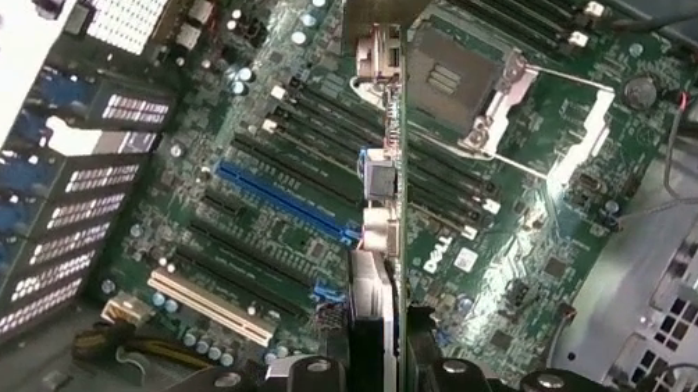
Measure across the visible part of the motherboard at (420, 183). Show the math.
Real span: about 30.2 cm
Edge pixels: (165, 56), (590, 268)
Span in the image = sqrt((590 - 165)^2 + (268 - 56)^2) = 475 px
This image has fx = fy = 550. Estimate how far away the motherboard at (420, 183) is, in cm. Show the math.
Distance = focal length * real span / span in the image = 550 * 30.2 / 475 = 35.0 cm
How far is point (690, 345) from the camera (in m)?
0.329
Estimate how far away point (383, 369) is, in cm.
13.1
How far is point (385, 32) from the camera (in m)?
0.143
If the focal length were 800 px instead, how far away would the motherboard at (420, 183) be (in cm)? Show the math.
Distance = focal length * real span / span in the image = 800 * 30.2 / 475 = 50.9 cm
